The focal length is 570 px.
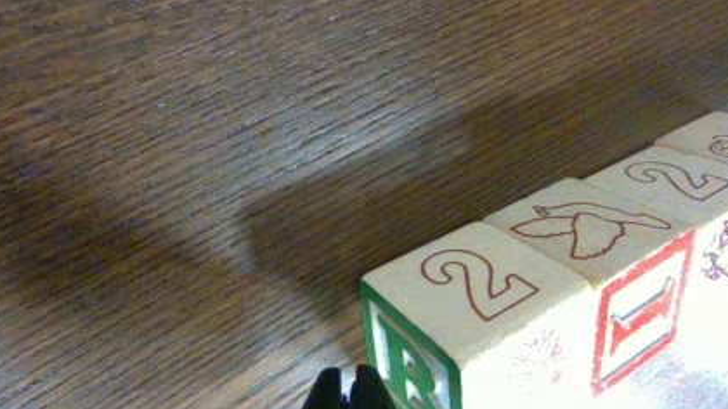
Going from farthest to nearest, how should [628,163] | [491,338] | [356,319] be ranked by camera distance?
[628,163] > [356,319] > [491,338]

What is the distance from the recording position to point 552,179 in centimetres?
12.9

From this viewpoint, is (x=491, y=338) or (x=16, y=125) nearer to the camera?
(x=16, y=125)

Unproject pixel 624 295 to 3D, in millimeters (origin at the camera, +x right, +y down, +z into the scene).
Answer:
(47, 17, 103)

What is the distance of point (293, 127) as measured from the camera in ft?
0.29

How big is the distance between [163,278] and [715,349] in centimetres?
22.5

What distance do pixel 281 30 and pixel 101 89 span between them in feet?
0.09

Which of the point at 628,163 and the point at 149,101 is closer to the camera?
the point at 149,101

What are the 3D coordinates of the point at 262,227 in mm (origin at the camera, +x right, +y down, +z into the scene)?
(-17, 4, 92)

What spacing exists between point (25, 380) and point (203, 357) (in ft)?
0.09

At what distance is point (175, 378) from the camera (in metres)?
0.09

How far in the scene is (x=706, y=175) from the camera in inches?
4.97

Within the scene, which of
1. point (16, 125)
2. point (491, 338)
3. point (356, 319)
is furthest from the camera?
point (356, 319)

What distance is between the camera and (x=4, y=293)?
2.92 inches

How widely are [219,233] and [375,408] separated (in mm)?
36

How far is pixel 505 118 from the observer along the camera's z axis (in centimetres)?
11.4

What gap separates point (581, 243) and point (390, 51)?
0.168ft

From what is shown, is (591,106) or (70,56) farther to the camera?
(591,106)

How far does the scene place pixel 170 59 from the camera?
0.246ft

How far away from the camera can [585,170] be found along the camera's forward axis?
135 millimetres

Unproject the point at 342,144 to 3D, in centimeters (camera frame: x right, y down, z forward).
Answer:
(-0.4, -1.0, 9.5)

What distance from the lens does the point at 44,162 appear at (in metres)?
0.07

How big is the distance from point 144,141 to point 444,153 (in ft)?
0.18
